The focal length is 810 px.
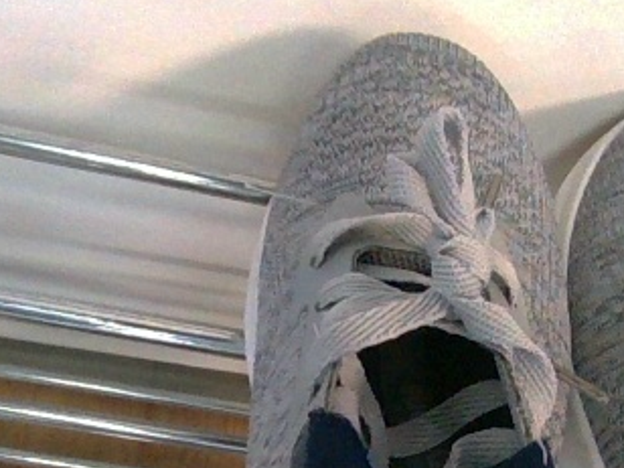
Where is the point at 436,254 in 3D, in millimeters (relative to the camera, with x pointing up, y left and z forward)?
(-5, -26, 174)

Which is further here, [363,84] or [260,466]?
[363,84]

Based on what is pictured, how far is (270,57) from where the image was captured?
29.7 centimetres

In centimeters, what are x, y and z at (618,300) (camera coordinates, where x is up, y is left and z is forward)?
(-2.0, -9.2, 24.3)

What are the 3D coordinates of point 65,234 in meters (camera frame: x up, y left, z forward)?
(0.000, 0.128, 0.423)

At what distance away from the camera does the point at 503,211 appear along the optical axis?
8.45 inches

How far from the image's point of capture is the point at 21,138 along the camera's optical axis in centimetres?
31.6

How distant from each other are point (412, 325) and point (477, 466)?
0.034 m

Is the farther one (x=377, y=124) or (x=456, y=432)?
(x=377, y=124)

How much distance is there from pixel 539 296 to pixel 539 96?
12.3cm

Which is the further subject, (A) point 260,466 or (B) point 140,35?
(B) point 140,35

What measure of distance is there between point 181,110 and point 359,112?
0.099 metres

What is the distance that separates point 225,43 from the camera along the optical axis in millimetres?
294

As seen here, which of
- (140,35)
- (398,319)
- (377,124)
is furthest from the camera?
(140,35)

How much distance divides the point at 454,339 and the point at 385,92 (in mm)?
99

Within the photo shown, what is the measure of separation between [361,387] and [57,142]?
0.202 m

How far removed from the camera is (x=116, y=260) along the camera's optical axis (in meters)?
0.446

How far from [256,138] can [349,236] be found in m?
0.142

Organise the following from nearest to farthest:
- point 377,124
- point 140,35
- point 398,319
point 398,319
point 377,124
point 140,35

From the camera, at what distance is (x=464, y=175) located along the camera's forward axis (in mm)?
189

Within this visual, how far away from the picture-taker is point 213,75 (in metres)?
0.306

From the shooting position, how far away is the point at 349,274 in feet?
0.601

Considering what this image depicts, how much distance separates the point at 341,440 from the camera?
5.68 inches
